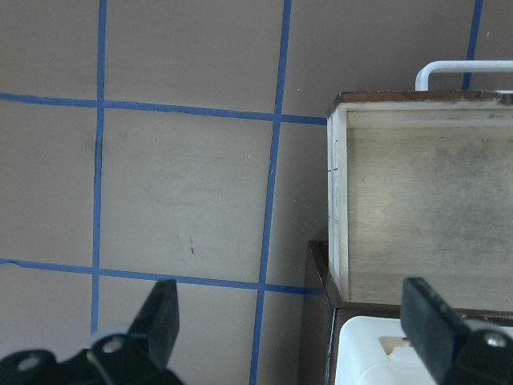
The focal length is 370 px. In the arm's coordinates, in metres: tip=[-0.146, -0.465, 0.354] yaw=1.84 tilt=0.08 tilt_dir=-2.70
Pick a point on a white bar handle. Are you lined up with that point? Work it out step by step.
White bar handle: at (444, 66)
Spot straight below the gripper: (281, 187)
Error right in the image ≈ 0.153 m
Error up in the image ≈ 0.128 m
Image right, in the arm's axes = (cos(yaw), sin(yaw)) = (cos(1.84), sin(1.84)) = (-0.266, 0.964)
Image up, in the arm's axes = (-sin(yaw), cos(yaw)) = (-0.964, -0.266)
Move = error right × image right + error up × image up = 0.153 × (-0.266, 0.964) + 0.128 × (-0.964, -0.266) = (-0.164, 0.113) m
New position = tip + move = (-0.146, -0.465) + (-0.164, 0.113) = (-0.310, -0.352) m
Length of the move = √((-0.164)² + 0.113²) = 0.199 m
Lined up (within 0.02 m)? 0.199 ≥ 0.02, so no
